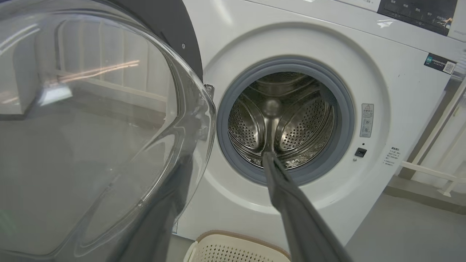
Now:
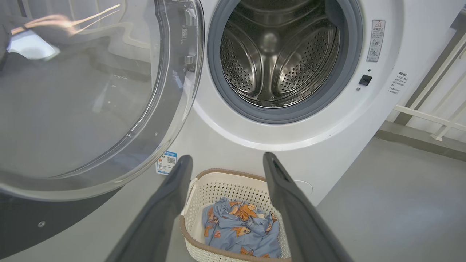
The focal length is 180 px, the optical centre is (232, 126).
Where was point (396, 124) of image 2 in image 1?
[402, 179]
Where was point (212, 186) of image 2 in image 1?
[212, 248]
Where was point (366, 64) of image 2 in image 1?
[359, 139]
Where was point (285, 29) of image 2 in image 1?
[286, 97]
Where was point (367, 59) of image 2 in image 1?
[361, 135]
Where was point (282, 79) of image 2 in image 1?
[284, 138]
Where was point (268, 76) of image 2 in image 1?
[271, 135]
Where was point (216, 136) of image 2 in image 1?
[220, 197]
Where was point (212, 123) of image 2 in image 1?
[217, 184]
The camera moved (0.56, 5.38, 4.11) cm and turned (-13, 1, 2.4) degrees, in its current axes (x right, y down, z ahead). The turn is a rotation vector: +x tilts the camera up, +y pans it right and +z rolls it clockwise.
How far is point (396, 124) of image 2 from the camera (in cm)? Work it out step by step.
Same point in image 1: (402, 179)
Lens distortion: too large to triangulate
Depth by eye: about 132.3 cm
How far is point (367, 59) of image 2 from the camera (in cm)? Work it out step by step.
Same point in image 1: (361, 135)
Lens distortion: too large to triangulate
Depth by eye: about 36.0 cm
